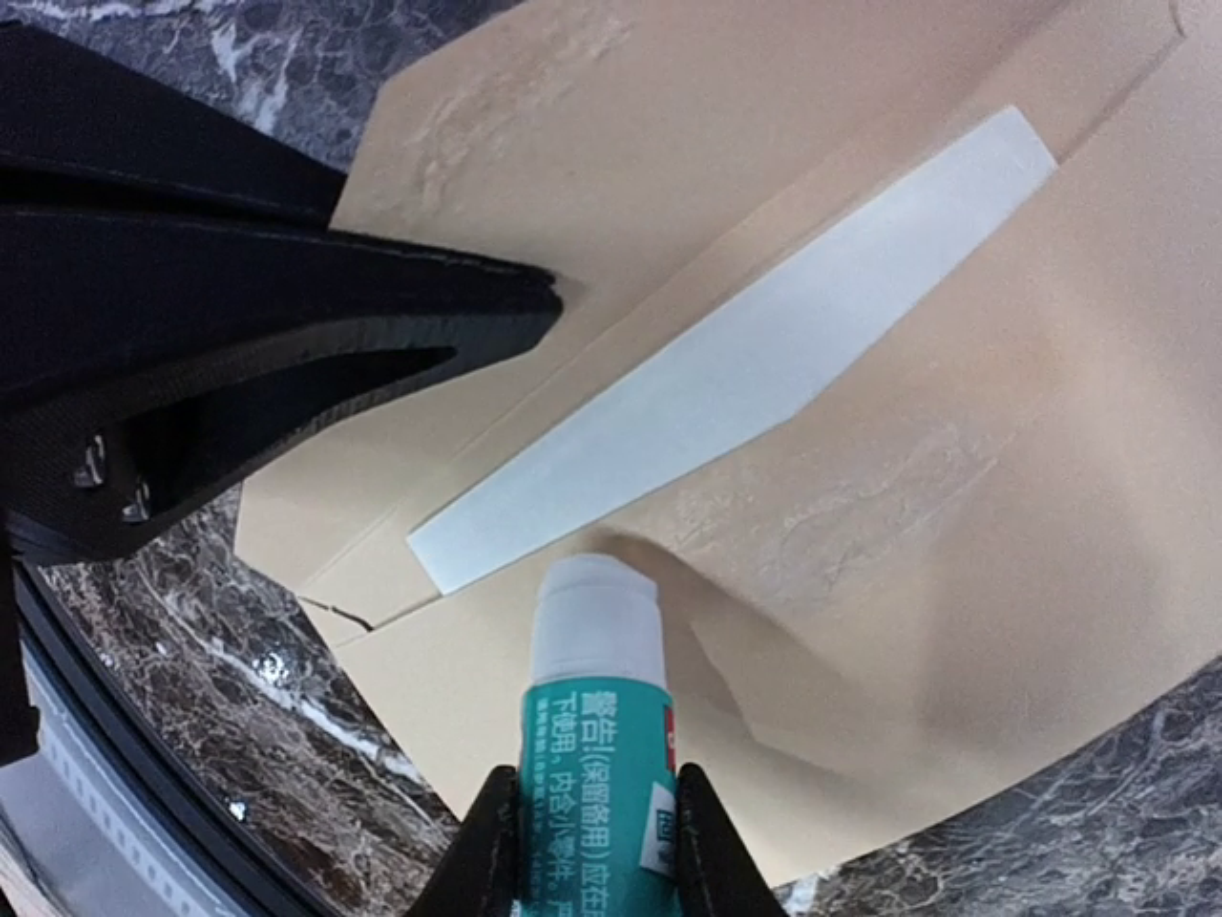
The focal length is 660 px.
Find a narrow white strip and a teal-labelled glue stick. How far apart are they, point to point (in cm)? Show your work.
Narrow white strip: pixel (760, 358), depth ~ 9.8 cm
Teal-labelled glue stick: pixel (600, 826), depth ~ 7.3 cm
Difference across the image ~ 6.6 cm
Depth difference = 9.8 - 7.3 = 2.5 cm
Straight-line distance = sqrt(difference across the image**2 + depth difference**2) = sqrt(6.6**2 + 2.5**2) = 7.1 cm
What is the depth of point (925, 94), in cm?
8.0
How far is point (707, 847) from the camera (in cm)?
6.8
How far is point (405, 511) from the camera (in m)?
0.122
